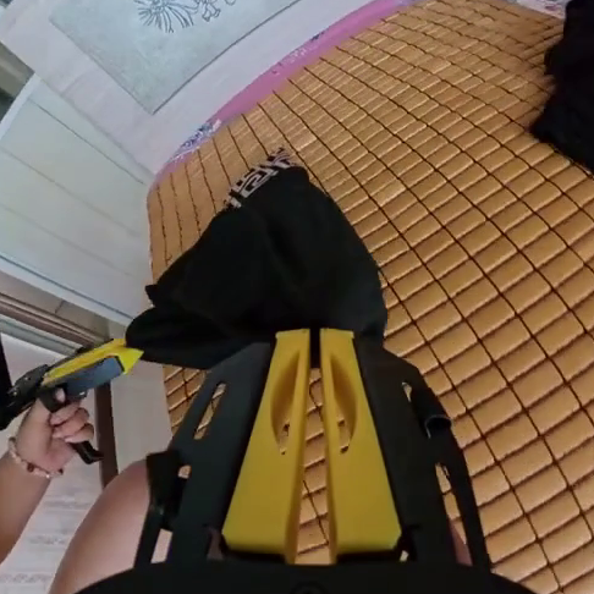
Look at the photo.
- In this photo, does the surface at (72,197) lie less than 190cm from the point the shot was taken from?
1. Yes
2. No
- 1.
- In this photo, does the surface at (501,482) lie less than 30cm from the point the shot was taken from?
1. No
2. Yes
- 2.
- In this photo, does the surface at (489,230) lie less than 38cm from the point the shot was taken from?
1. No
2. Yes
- 2.
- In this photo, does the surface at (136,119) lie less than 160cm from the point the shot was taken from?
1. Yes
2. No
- 1.
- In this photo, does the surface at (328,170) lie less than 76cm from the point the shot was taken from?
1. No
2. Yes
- 2.
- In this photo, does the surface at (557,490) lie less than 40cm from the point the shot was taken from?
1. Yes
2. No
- 1.
